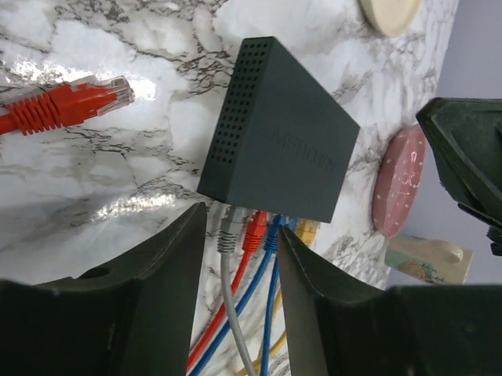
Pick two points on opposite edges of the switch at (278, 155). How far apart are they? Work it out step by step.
True size ≈ 9.7 cm
Endpoints: (262, 209), (305, 69)
Apparent size = √((305 - 262)² + (209 - 69)²) = 146 px
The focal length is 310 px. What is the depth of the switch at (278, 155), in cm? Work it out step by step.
Distance from the camera = focal length · true size / apparent size = 310 · 9.7 / 146 = 20.6 cm
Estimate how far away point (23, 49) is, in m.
0.110
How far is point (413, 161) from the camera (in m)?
0.554
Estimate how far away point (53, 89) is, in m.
0.112
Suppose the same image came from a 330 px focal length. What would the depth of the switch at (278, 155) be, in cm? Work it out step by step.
Distance from the camera = focal length · true size / apparent size = 330 · 9.7 / 146 = 21.9 cm
